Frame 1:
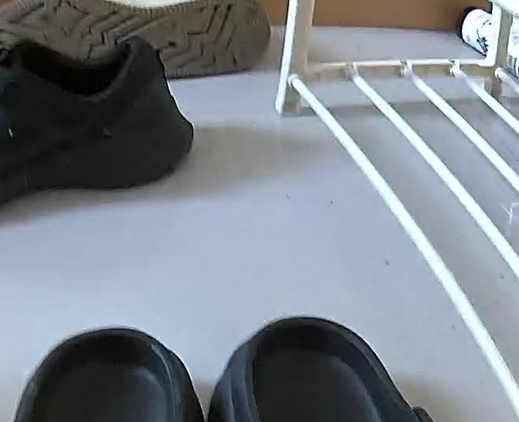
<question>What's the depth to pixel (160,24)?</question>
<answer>57.6 cm.</answer>
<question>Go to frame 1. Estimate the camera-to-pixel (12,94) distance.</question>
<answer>38.3 cm.</answer>
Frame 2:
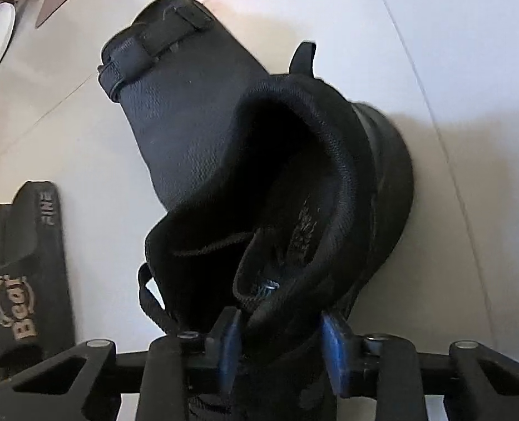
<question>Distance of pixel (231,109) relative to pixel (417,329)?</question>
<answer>17.8 cm.</answer>
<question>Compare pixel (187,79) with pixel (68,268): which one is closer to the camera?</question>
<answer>Pixel (187,79).</answer>
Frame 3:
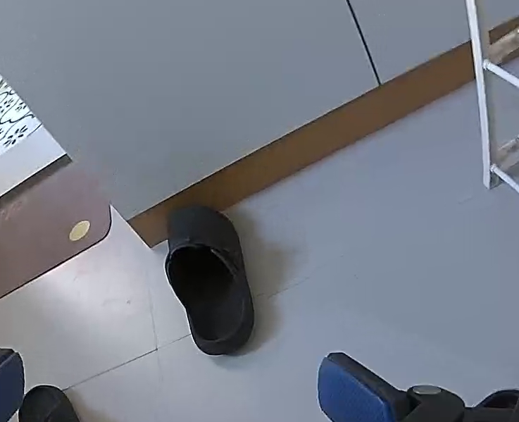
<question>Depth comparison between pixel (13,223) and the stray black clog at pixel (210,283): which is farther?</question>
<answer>Pixel (13,223).</answer>
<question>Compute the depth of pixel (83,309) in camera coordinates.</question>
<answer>89.7 cm.</answer>
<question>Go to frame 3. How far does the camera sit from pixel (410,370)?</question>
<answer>59.3 cm.</answer>
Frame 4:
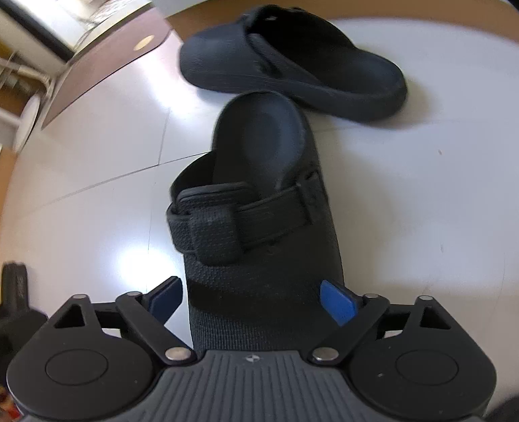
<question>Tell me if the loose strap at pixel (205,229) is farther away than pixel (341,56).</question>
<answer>No.</answer>
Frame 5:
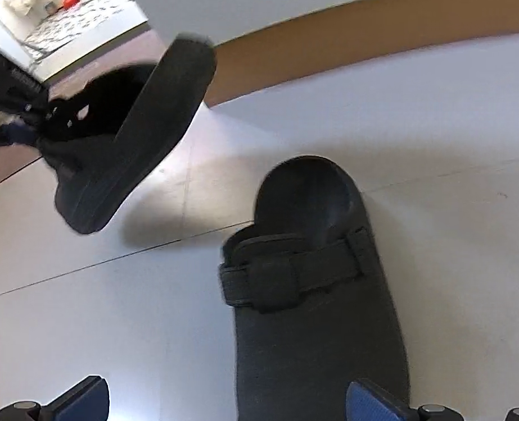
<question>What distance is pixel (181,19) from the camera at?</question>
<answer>44.3 cm.</answer>
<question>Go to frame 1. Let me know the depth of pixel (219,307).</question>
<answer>37.4 cm.</answer>
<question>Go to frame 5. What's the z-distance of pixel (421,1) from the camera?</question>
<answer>42.0 cm.</answer>
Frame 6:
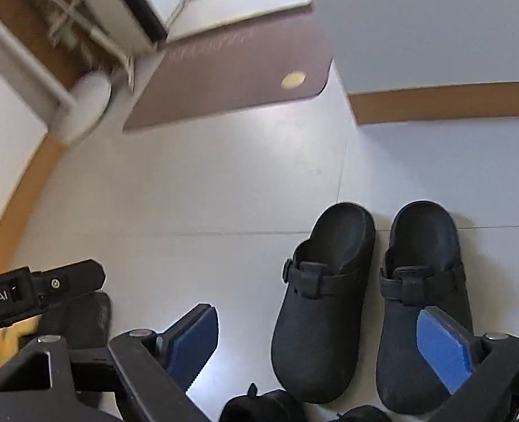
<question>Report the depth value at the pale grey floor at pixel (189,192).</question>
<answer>83.8 cm.</answer>
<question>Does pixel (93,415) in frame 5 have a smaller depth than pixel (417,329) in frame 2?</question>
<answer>Yes.</answer>
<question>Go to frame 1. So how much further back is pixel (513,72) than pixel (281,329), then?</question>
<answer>41.2 cm.</answer>
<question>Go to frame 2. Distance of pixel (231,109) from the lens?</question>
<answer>26.4 cm.</answer>
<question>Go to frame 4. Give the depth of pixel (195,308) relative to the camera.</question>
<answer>13.5 cm.</answer>
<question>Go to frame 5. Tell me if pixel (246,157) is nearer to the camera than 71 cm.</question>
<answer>Yes.</answer>
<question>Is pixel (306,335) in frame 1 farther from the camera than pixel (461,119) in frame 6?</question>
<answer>No.</answer>
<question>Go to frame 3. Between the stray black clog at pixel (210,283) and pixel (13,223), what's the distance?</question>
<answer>71.4 cm.</answer>
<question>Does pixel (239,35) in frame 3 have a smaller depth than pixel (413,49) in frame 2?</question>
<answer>No.</answer>
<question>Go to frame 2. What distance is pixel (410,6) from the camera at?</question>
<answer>28.0 cm.</answer>
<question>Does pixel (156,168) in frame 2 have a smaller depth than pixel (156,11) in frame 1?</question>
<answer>Yes.</answer>
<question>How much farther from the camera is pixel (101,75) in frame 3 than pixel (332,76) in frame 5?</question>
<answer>18.8 cm.</answer>
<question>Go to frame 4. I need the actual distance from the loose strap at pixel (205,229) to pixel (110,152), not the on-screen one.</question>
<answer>31.8 cm.</answer>
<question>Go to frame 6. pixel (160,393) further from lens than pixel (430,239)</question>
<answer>No.</answer>
